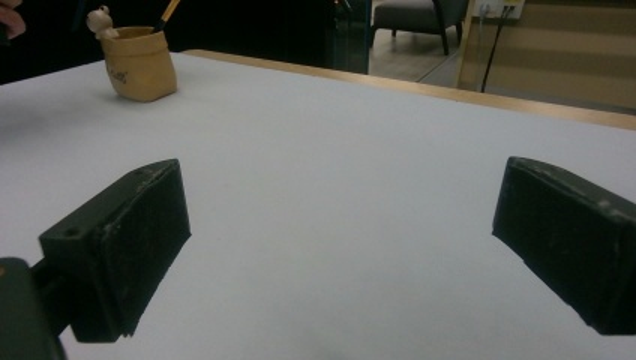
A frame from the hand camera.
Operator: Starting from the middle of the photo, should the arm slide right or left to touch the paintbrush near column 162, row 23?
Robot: left
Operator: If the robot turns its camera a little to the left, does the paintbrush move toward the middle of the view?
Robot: yes
